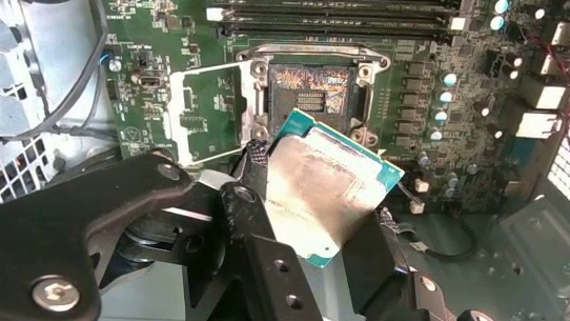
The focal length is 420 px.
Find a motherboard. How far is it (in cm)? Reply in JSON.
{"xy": [425, 65], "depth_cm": 27.8}
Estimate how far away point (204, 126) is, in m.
0.31
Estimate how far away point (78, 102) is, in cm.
31.3
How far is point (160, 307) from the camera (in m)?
0.26
